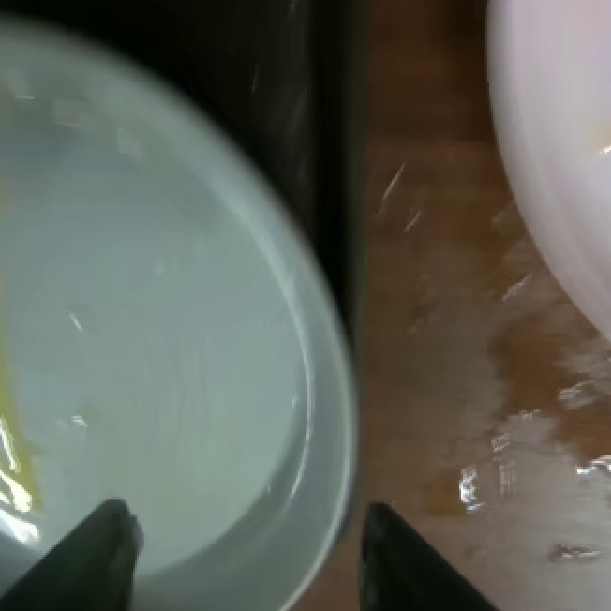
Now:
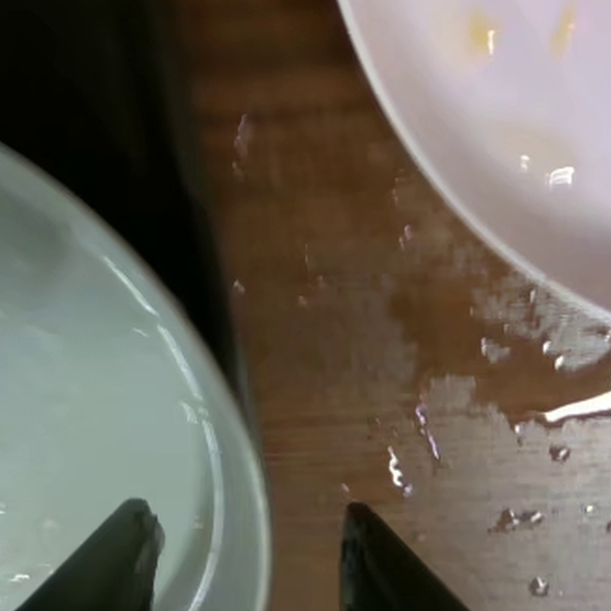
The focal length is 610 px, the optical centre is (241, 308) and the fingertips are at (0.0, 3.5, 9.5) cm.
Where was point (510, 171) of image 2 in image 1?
out of view
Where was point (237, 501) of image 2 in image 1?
[321, 466]
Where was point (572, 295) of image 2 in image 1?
out of view
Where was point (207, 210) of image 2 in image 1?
[356, 232]
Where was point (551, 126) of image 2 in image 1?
out of view
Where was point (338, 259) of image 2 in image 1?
[451, 300]
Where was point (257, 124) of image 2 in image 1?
[406, 182]
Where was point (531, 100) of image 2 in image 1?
out of view
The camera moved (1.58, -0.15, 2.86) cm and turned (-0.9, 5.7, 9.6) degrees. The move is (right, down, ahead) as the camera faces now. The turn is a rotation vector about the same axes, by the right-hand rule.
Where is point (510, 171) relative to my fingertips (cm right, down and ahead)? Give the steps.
In image 1: out of view, so can't triangulate
Estimated depth ≈ 11.1 cm
Right of the camera = (x - centre x) × depth / focal length = (510 - 241) × 11.1 / 610 = 4.9 cm
Down from the camera = (y - centre y) × depth / focal length = (171 - 308) × 11.1 / 610 = -2.5 cm
Offset = (right, down, depth) - fingertips = (4.9, -2.5, 11.1) - (0.0, 3.5, 9.5) = (4.9, -6.0, 1.6) cm
Between the fingers? no
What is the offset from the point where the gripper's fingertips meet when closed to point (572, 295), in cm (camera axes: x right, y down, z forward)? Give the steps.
In image 1: out of view, so can't triangulate
Estimated depth ≈ 11.0 cm
Right of the camera = (x - centre x) × depth / focal length = (572 - 241) × 11.0 / 610 = 6.0 cm
Down from the camera = (y - centre y) × depth / focal length = (295 - 308) × 11.0 / 610 = -0.2 cm
Offset = (right, down, depth) - fingertips = (6.0, -0.2, 11.0) - (0.0, 3.5, 9.5) = (6.0, -3.7, 1.5) cm
Between the fingers? no
